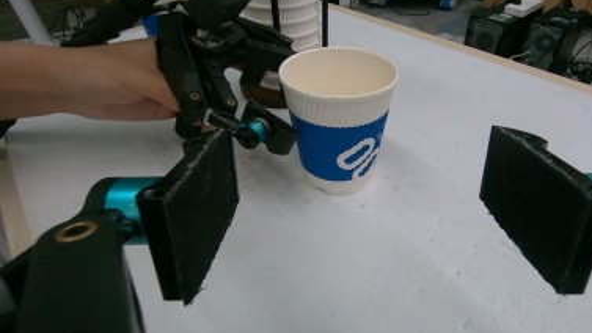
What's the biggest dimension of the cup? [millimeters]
108 mm, roughly.
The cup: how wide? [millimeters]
Close to 65 mm.
